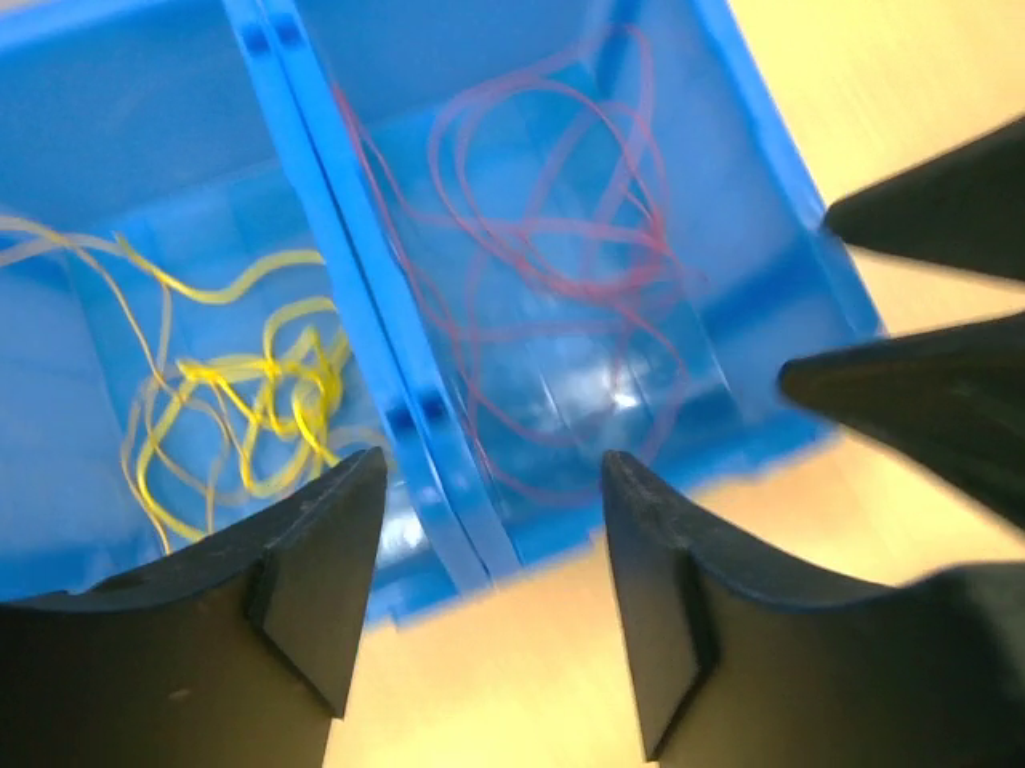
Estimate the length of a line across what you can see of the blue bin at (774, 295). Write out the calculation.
Physical size ≈ 14.5 cm
Edges: (374, 290), (785, 132)
Size in the image = √((785 − 374)² + (290 − 132)²) = 440 px
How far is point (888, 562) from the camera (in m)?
0.304
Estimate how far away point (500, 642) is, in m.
0.291
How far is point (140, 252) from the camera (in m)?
0.300
